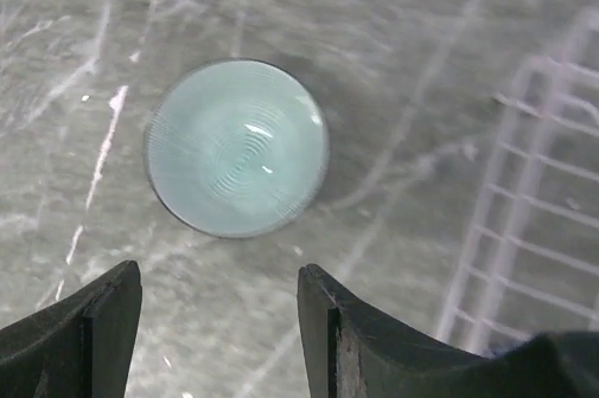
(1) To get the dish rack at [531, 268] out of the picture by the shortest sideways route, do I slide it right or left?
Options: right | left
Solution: right
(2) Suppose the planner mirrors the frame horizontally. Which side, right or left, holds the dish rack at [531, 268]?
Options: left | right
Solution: left
